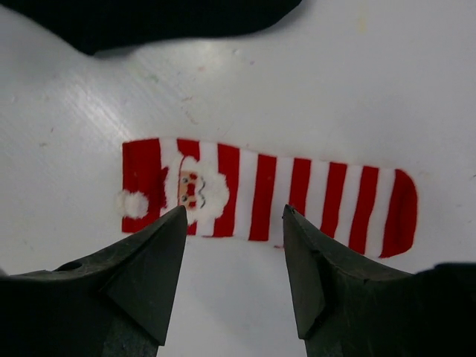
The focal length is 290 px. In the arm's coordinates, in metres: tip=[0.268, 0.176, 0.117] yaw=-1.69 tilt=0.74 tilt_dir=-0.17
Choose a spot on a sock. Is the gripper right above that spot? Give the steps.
Sock: at (233, 190)
Going straight down, the gripper lands at: (233, 184)
Offset right in the picture: about 0.001 m
Offset up in the picture: about -0.005 m
Picture right, in the arm's axes = (cos(yaw), sin(yaw)) = (cos(-1.69), sin(-1.69)) = (-0.119, -0.993)
Picture up, in the arm's axes = (-sin(yaw), cos(yaw)) = (0.993, -0.119)
Move = offset right * picture right + offset up * picture up = 0.001 * (-0.119, -0.993) + (-0.005) * (0.993, -0.119) = (-0.005, 0.000) m
Goal = tip + move = (0.268, 0.176) + (-0.005, 0.000) = (0.263, 0.176) m
Length of the move = sqrt((-0.005)^2 + 0.000^2) = 0.005 m
Lined up (within 0.02 m)? 0.005 < 0.02, so yes
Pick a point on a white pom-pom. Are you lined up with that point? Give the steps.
White pom-pom: at (132, 204)
Going straight down, the gripper lands at: (233, 184)
Offset right in the picture: about -0.080 m
Offset up in the picture: about -0.015 m
Picture right, in the arm's axes = (cos(yaw), sin(yaw)) = (cos(-1.69), sin(-1.69)) = (-0.119, -0.993)
Picture up, in the arm's axes = (-sin(yaw), cos(yaw)) = (0.993, -0.119)
Move = offset right * picture right + offset up * picture up = -0.080 * (-0.119, -0.993) + (-0.015) * (0.993, -0.119) = (-0.005, 0.081) m
Goal = tip + move = (0.268, 0.176) + (-0.005, 0.081) = (0.263, 0.257) m
Length of the move = sqrt((-0.005)^2 + 0.081^2) = 0.081 m
Lined up (within 0.02 m)? 0.081 >= 0.02, so no
